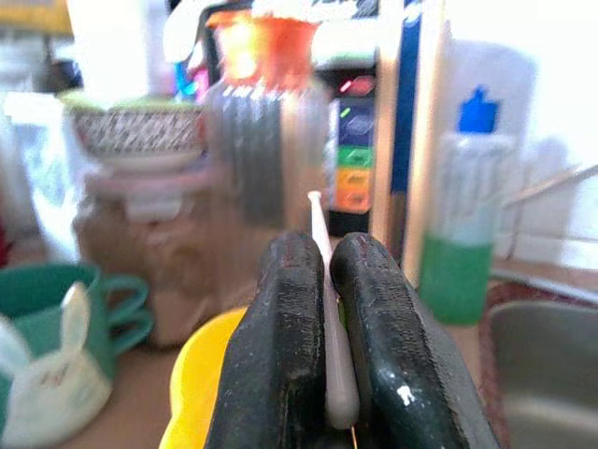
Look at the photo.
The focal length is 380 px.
- How far from the camera would you say the spot at pixel (126, 24) is, in centimetres?
= 40.4
- How much greater is the camera distance to the spot at pixel (480, 41) than to the spot at pixel (55, 131), in centimetres?
= 13.4
- The spot at pixel (531, 245) is less than 29 centimetres from camera, true?
= No
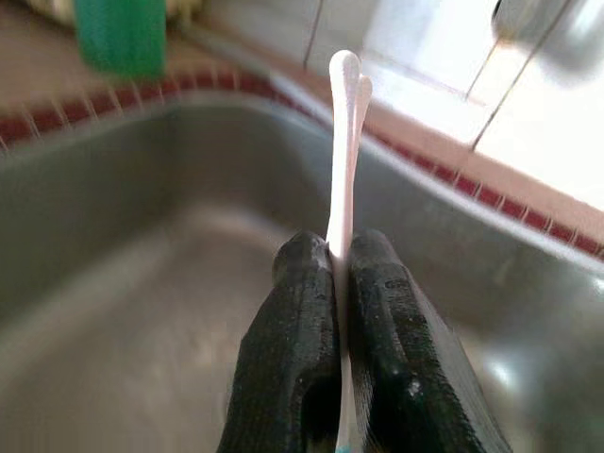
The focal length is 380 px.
- How far from the camera would you say the sticks near (343, 142) is, in centimetres?
= 8.8
- How much greater is the camera distance to the spot at pixel (499, 159) than to the spot at pixel (338, 128), in centimetres?
= 25.8
- The spot at pixel (543, 254) is less than 10 centimetres from camera, true?
= No
